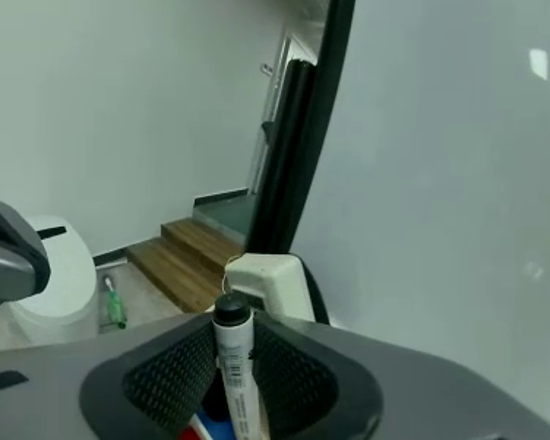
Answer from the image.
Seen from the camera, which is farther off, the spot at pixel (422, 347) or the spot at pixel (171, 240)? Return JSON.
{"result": "spot at pixel (171, 240)"}
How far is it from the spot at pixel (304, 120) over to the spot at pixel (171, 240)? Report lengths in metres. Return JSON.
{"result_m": 1.742}
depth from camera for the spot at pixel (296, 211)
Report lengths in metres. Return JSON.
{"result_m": 0.166}
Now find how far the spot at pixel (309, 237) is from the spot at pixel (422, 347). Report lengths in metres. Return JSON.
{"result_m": 0.101}
